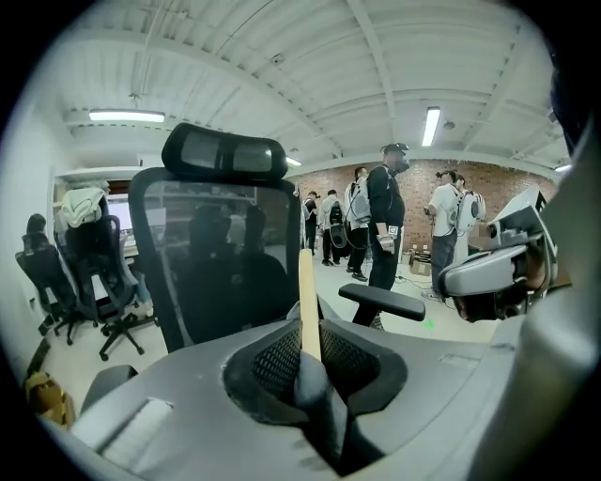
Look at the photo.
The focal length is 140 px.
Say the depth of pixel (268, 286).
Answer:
It's about 0.405 m away.
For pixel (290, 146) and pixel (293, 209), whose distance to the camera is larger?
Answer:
Probably pixel (290, 146).
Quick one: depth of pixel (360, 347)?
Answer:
Approximately 0.064 m.
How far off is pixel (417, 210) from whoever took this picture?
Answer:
The camera is 2.512 m from pixel (417, 210).
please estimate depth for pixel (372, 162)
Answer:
About 2.884 m.
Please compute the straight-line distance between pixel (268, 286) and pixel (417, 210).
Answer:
Somewhere around 3.421 m.
